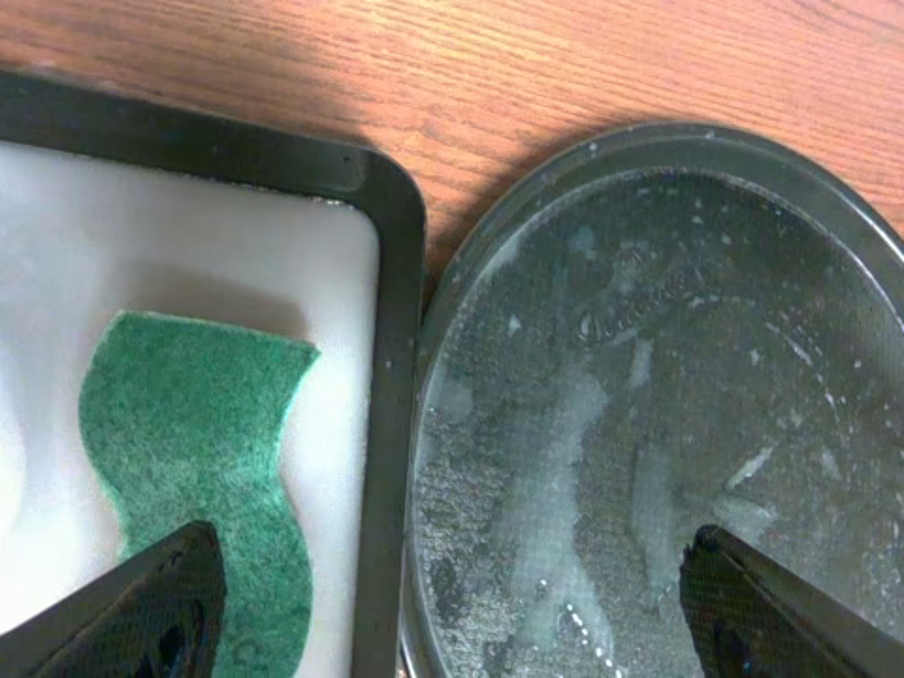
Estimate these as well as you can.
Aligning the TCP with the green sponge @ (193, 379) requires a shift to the left.
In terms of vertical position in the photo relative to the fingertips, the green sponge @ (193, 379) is further up.
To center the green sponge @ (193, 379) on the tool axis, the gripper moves 8.0 cm left and 2.1 cm down.
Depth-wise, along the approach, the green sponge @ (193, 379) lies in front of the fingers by 9.2 cm.
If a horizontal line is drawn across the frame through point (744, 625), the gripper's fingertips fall above it.
